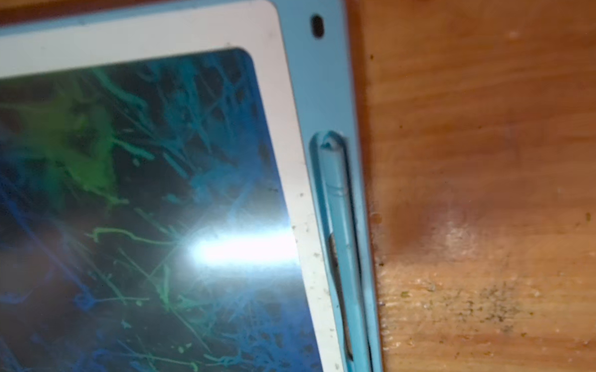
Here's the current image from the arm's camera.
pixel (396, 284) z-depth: 11.1 cm.
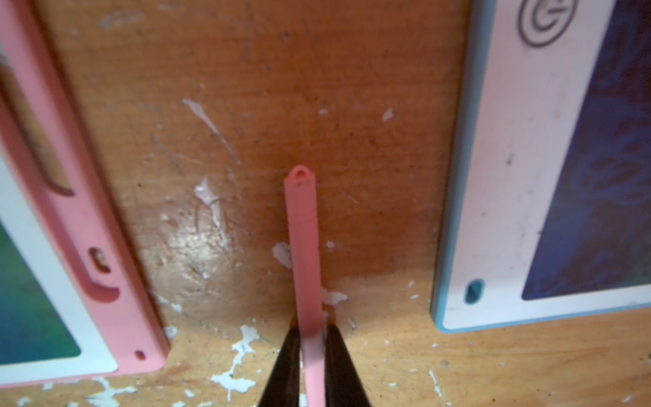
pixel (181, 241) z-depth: 7.5 cm.
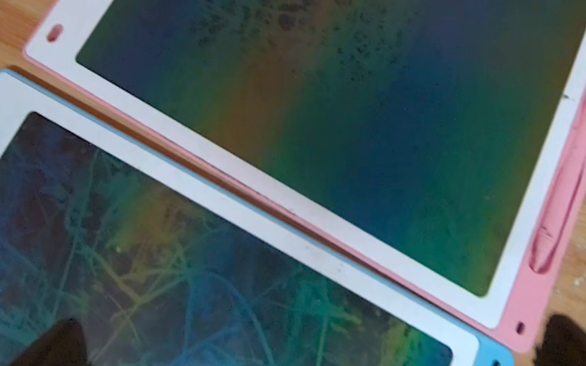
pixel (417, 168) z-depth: 21.8 cm.
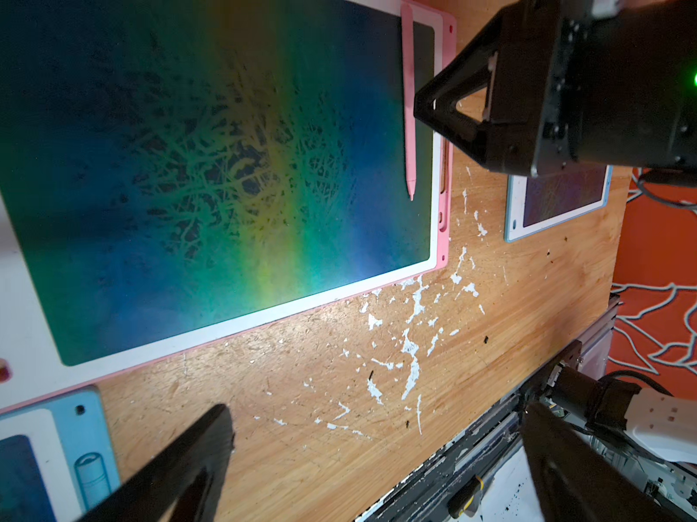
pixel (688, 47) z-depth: 9.3 cm.
